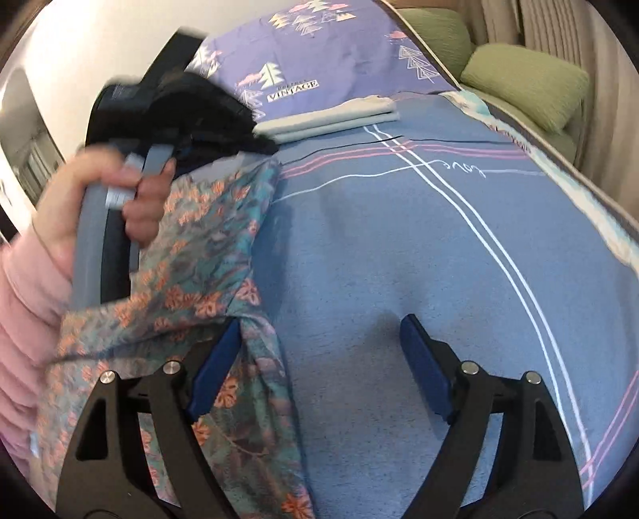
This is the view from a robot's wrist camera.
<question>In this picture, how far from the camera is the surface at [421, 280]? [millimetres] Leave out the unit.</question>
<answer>128</answer>
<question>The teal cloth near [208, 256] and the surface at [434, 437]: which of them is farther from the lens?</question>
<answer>teal cloth near [208, 256]</answer>
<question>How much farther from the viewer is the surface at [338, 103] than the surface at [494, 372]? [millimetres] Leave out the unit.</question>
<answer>530</answer>
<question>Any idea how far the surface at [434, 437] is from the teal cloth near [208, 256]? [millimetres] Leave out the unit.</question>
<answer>176</answer>
